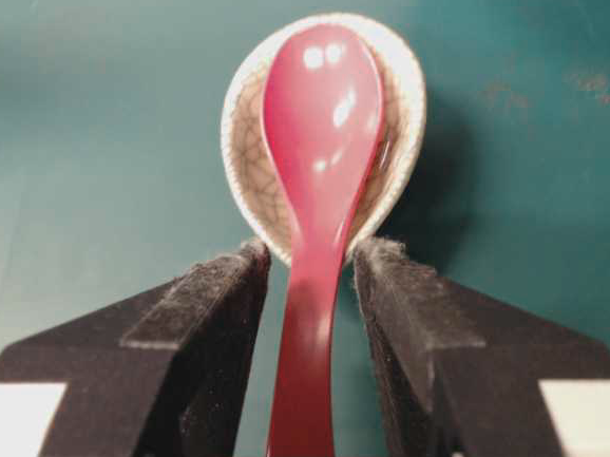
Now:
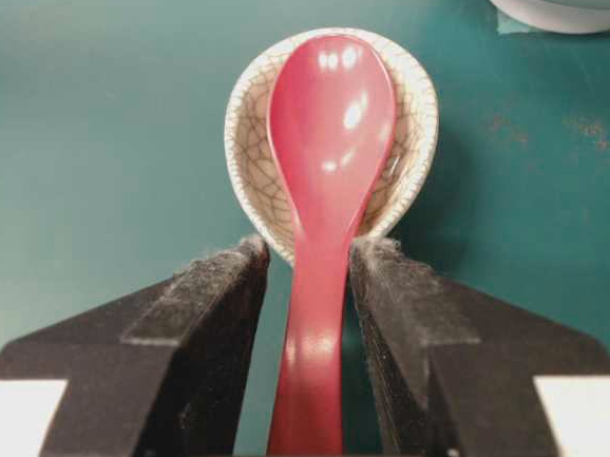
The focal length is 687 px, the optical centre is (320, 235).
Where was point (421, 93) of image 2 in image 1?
[408, 76]
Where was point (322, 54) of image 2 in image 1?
[308, 49]
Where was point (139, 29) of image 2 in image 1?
[144, 29]
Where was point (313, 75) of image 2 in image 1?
[301, 72]
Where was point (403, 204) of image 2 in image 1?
[393, 195]
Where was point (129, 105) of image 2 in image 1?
[140, 110]
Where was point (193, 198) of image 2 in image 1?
[205, 198]
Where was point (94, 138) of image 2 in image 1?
[111, 148]
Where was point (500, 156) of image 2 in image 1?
[500, 123]
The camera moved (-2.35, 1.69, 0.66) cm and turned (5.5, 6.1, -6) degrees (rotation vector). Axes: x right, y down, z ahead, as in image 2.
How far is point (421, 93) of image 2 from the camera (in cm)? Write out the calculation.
Match in image 1: (408, 76)
Lens distortion: small
With the camera's turn undone = (408, 76) rotated by (-5.5, -6.1, 6) degrees = (346, 151)
Shift in x = 346 - 421 = -75 px
Pixels from centre = 346 - 320 = 26 px
Depth = (focal length * move right - pixels from centre * move ahead) / shift = (687 * (-2.35) - 26 * 0.66) / (-75) = (-1614.45 - 17.16) / (-75) = -1631.61 / (-75) = 21.8 cm
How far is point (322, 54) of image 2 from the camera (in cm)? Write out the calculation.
Match in image 1: (308, 49)
Lens distortion: small
With the camera's turn undone = (308, 49) rotated by (-5.5, -6.1, 6) degrees = (251, 113)
Shift in x = 251 - 322 = -71 px
Pixels from centre = 251 - 320 = -69 px
Depth = (focal length * move right - pixels from centre * move ahead) / shift = (687 * (-2.35) - (-69) * 0.66) / (-71) = (-1614.45 - (-45.54)) / (-71) = -1568.91 / (-71) = 22.1 cm
